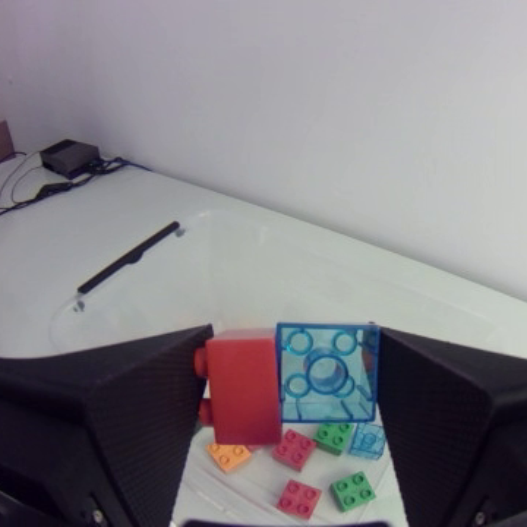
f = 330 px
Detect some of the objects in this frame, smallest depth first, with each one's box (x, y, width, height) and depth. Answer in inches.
1. green toy block: [331, 471, 45, 41]; 9.3 in
2. orange toy block: [206, 444, 46, 29]; 10.3 in
3. green toy block: [313, 423, 41, 32]; 11.0 in
4. clear plastic bin: [50, 211, 449, 316]; 12.4 in

